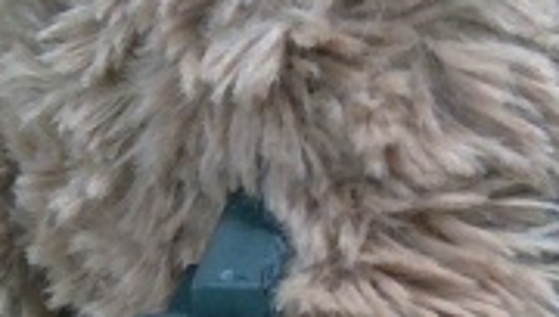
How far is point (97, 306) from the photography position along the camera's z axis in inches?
3.88

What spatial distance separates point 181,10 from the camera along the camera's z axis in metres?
0.083

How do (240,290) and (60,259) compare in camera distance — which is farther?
(60,259)

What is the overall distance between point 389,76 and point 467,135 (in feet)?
0.036

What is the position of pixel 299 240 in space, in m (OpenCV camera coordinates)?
(0.002, 0.009, 0.076)

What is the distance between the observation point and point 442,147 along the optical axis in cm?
7.4

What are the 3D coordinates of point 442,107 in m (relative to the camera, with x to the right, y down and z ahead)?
(0.019, -0.006, 0.075)

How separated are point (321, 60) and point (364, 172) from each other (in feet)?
0.045

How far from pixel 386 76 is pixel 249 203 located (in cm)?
2.3

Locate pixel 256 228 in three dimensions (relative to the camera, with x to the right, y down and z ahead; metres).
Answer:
(-0.002, 0.008, 0.079)

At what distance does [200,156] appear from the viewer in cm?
8.6

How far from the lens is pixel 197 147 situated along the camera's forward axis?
8.5cm

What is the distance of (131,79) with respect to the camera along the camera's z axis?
0.090m

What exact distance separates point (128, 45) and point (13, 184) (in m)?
0.038

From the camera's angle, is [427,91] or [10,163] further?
[10,163]

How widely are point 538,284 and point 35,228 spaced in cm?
7.2

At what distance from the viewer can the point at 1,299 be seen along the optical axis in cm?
11.0

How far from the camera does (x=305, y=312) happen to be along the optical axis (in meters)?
0.071

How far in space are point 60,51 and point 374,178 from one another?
0.155 ft

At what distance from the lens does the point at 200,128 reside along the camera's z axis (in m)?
0.084
